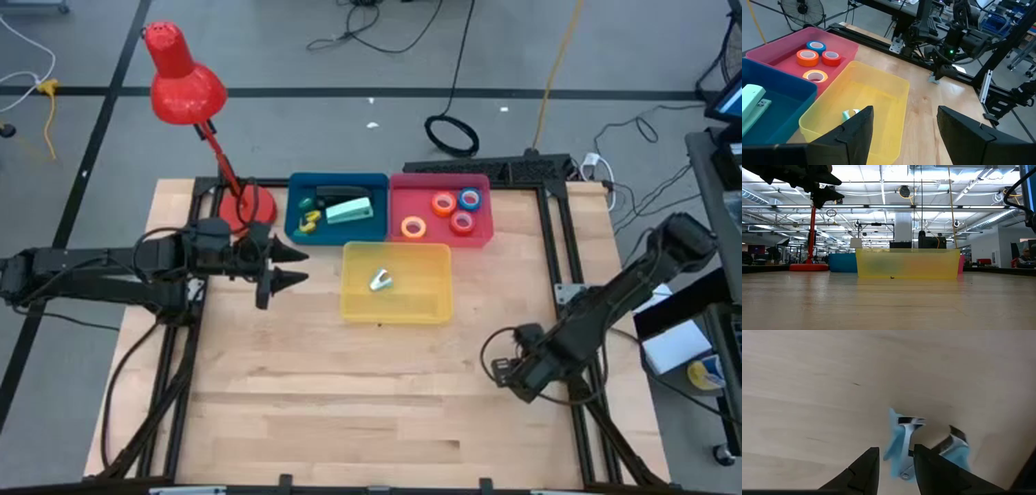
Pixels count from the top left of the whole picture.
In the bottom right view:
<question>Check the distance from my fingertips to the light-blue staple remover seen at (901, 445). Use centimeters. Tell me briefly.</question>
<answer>The light-blue staple remover seen at (901, 445) is located 0.6 centimeters from the end effector's fingertips.</answer>
